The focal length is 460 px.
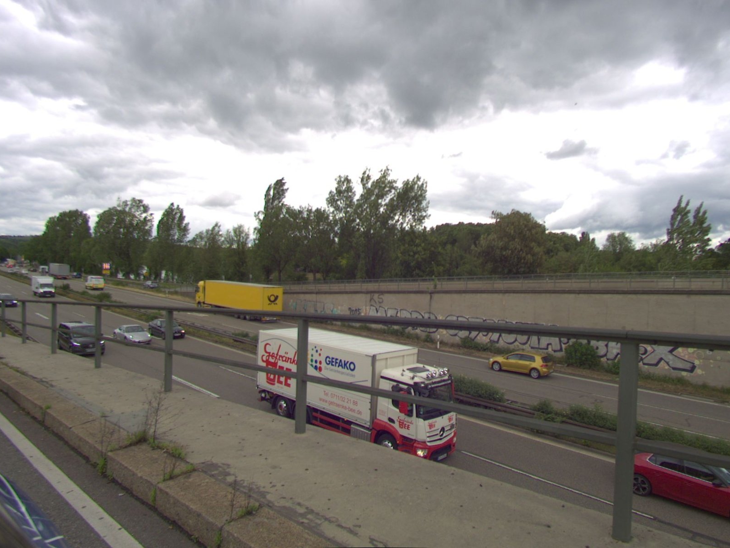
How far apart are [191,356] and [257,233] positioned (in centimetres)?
4156

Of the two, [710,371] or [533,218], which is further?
[533,218]

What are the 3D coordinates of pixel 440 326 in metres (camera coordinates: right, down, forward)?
(6.70, 4.45, 39.96)

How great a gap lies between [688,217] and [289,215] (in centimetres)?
4720

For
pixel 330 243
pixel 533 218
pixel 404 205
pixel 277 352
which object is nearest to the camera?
pixel 277 352

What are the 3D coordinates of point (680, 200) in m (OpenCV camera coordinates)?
(26.55, -6.01, 37.56)

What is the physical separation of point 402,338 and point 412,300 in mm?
3676

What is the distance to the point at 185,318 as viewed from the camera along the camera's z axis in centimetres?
5307

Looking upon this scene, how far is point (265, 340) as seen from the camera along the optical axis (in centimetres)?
2004

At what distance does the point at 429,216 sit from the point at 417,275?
64.1 ft

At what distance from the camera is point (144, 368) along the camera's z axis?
2793 cm

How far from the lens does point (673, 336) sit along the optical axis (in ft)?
91.9

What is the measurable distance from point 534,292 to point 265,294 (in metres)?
27.9

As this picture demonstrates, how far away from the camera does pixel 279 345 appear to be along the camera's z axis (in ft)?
63.3

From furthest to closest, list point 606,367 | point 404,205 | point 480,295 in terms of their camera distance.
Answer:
point 404,205, point 480,295, point 606,367

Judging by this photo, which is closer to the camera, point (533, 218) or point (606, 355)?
point (606, 355)

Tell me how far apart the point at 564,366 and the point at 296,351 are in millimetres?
17389

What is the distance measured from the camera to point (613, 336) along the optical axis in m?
30.4

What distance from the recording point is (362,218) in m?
67.8

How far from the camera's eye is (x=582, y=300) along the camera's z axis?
1251 inches

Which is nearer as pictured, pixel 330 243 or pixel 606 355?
pixel 606 355

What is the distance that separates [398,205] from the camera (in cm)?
6456

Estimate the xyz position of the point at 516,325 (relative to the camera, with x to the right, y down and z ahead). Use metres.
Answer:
(11.78, 3.93, 35.21)
